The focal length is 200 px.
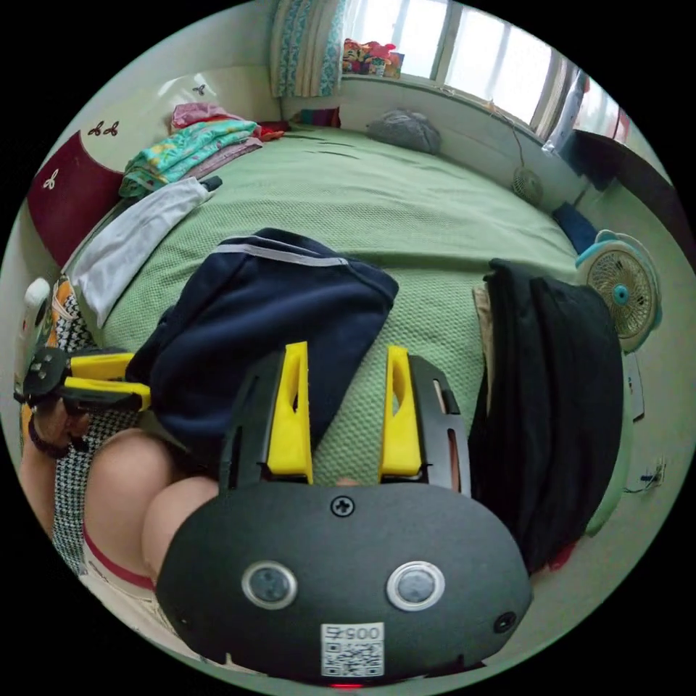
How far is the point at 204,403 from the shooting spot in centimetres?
16.2

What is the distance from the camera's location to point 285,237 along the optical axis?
0.214m

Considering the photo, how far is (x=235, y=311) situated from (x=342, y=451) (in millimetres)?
170

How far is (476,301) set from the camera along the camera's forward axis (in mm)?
252

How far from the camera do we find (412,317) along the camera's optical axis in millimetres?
241

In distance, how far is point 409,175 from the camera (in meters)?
0.482

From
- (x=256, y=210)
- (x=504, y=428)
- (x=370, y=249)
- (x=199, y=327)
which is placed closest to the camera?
(x=504, y=428)

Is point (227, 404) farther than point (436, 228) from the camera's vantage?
No

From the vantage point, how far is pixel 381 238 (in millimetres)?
307

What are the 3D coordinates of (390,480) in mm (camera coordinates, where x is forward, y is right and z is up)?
(60, 14, -44)

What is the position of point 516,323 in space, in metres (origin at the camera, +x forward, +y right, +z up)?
(0.159, 0.165, 0.029)

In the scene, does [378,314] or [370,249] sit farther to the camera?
[370,249]

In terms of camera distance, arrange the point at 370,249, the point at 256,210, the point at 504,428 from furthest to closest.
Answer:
the point at 256,210
the point at 370,249
the point at 504,428

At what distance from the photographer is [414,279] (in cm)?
26.9

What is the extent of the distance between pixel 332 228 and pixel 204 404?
1.046 feet

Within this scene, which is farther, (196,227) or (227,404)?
(196,227)

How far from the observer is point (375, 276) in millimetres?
214

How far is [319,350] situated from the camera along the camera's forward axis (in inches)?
7.29

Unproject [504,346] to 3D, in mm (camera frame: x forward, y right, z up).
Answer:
(172, 159, 7)

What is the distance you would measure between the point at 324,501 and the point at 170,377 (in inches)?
7.63

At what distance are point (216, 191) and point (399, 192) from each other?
463mm

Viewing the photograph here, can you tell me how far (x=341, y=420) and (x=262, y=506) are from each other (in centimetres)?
15.0

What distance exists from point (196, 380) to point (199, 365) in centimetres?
1.6
